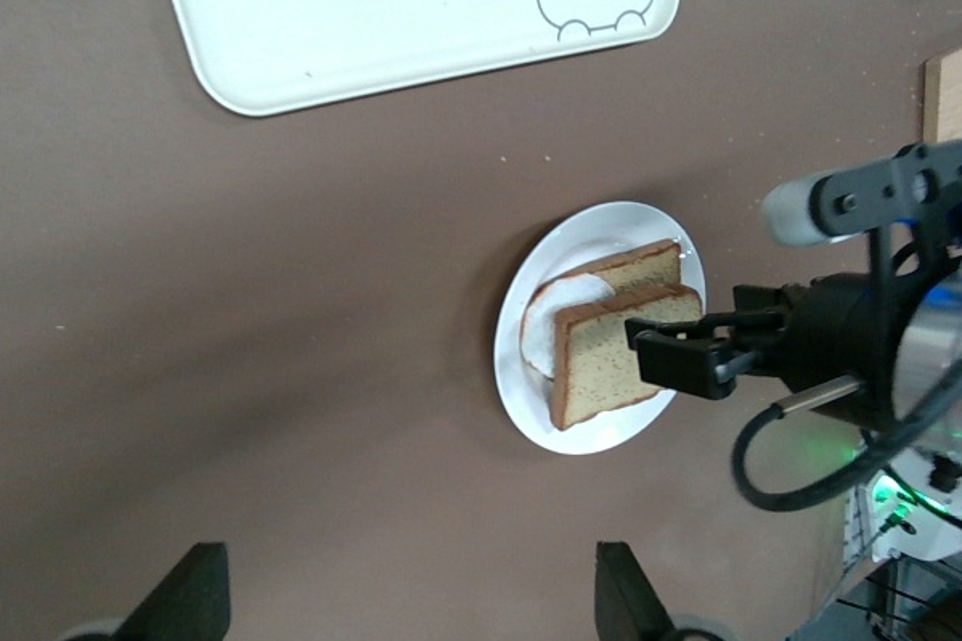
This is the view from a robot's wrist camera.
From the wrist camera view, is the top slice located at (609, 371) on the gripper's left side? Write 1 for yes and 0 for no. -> 0
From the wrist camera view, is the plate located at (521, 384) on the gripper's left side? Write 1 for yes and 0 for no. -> 0
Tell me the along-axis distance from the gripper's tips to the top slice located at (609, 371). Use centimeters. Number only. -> 35.3
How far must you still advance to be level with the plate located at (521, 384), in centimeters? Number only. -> 35.5
